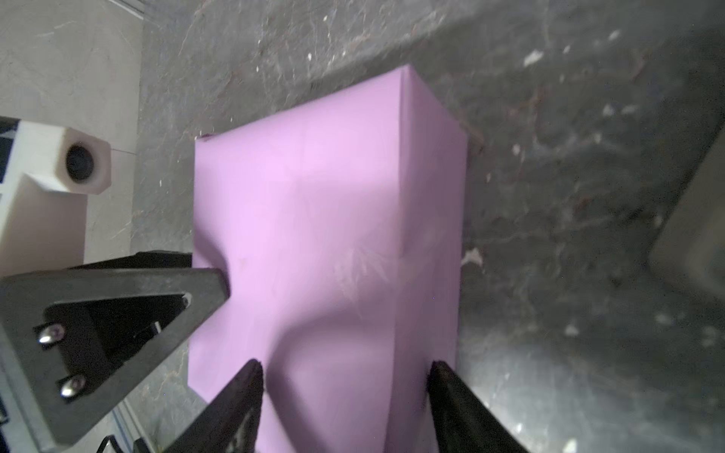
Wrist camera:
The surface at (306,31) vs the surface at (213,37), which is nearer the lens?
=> surface at (306,31)
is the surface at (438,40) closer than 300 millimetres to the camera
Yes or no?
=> Yes.
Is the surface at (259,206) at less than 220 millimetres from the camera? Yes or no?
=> Yes.
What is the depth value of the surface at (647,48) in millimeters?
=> 95
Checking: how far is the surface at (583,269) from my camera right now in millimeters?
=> 104
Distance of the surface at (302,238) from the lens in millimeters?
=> 90
